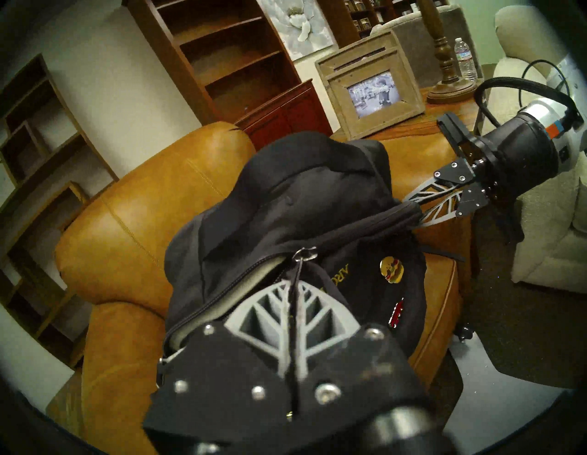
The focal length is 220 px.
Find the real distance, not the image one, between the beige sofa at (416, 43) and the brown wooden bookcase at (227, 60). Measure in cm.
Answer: They're about 147.1 cm apart.
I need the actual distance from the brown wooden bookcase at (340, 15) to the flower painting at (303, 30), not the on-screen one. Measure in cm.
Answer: Estimated: 58.9 cm.
